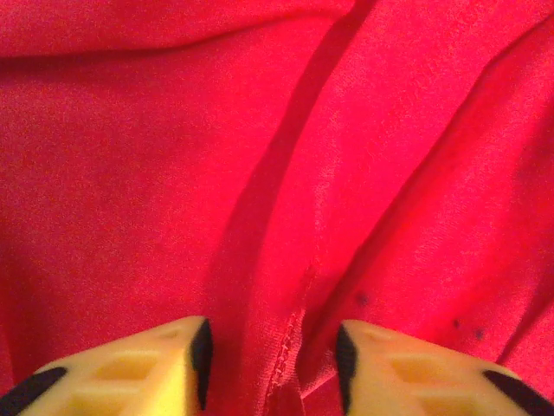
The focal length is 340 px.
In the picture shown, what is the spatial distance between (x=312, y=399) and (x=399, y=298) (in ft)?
0.126

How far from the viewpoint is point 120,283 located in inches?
4.13

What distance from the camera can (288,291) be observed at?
9.2 centimetres

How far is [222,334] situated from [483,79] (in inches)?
4.20

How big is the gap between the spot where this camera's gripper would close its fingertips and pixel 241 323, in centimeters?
1.1

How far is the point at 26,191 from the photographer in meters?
0.104

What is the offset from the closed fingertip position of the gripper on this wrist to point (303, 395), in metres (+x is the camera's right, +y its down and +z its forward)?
(0.008, 0.018, 0.002)

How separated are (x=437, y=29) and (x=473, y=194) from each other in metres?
0.048

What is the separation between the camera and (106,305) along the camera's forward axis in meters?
0.105

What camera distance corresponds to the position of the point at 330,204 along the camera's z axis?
0.306 ft

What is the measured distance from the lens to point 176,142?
102mm

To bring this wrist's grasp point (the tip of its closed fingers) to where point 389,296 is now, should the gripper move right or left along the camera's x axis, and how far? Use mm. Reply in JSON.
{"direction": "right", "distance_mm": 32}

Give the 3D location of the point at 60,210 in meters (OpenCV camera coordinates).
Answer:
(-0.065, 0.000, 0.104)

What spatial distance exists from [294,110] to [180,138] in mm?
35

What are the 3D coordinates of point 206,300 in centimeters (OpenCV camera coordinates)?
(-1.9, 2.7, 10.1)

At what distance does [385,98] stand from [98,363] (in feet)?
0.313

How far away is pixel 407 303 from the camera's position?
9.5 centimetres

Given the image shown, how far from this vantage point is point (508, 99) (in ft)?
0.308

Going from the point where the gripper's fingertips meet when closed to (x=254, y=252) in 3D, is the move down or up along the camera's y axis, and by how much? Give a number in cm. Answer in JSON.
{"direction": "up", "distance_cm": 2.2}

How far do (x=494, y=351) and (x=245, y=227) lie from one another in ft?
0.255

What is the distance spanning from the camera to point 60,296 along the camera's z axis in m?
0.105

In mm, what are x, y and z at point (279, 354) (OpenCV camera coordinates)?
(2, 39, 91)
